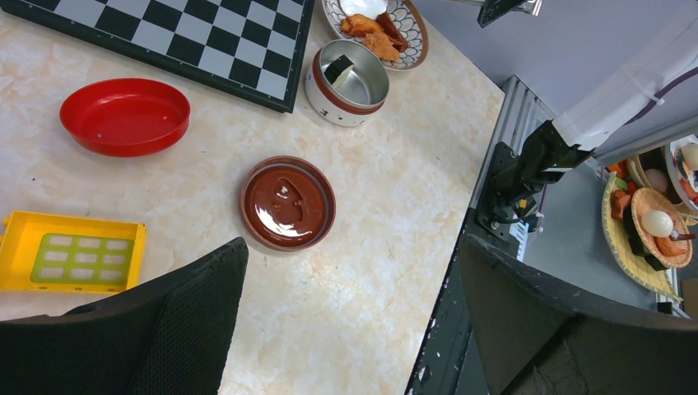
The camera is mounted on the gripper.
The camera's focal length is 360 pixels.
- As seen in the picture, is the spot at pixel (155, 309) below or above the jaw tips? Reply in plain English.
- The spot at pixel (155, 309) appears below the jaw tips in the picture.
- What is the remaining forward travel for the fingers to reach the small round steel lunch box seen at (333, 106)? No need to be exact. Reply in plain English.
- I'd say 32 centimetres.
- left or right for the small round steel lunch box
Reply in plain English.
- The small round steel lunch box? left.
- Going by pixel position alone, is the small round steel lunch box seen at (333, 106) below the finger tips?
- No.
